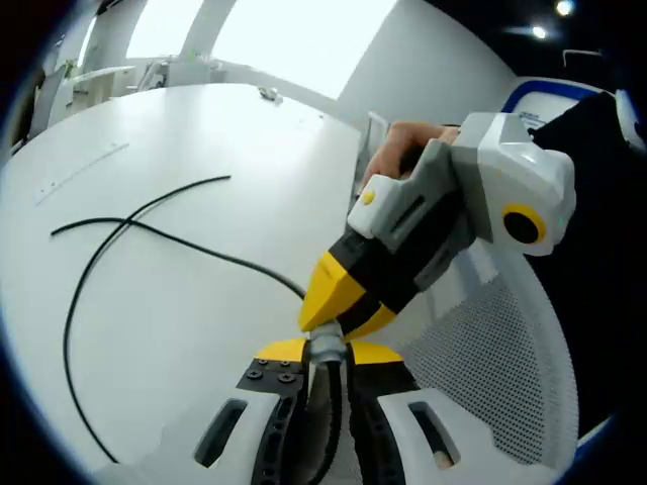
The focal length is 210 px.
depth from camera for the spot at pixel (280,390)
6.1 cm
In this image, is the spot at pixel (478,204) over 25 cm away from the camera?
no
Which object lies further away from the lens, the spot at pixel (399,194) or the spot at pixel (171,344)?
the spot at pixel (171,344)
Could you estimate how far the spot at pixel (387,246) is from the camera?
10.3 cm
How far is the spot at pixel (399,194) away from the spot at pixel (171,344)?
23.2 cm
